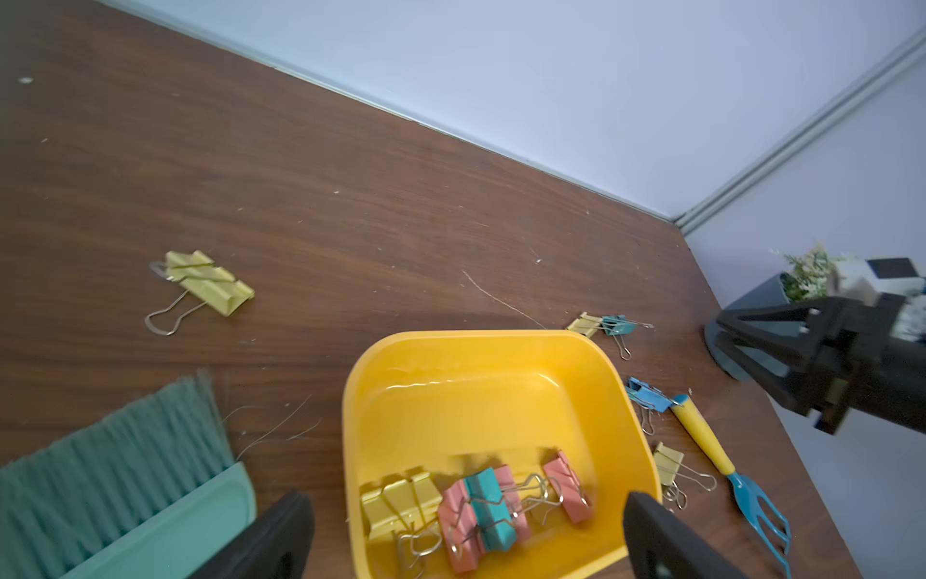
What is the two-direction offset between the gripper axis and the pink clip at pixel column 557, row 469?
Move the gripper 8.5 cm right and 16.3 cm down.
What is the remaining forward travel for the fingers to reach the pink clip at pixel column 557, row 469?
The pink clip at pixel column 557, row 469 is 13.9 cm ahead.
